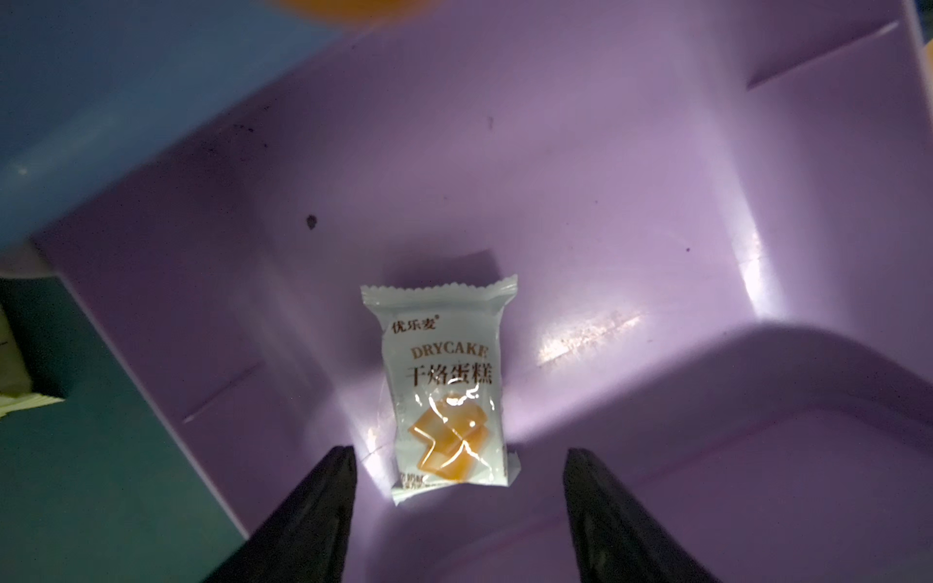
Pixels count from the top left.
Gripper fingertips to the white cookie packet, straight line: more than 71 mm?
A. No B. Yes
A
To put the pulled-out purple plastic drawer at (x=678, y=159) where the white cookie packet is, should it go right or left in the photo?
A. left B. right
A
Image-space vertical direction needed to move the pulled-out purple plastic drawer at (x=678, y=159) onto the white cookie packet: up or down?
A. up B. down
B
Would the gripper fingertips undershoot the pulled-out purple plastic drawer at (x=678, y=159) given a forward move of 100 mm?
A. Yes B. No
B
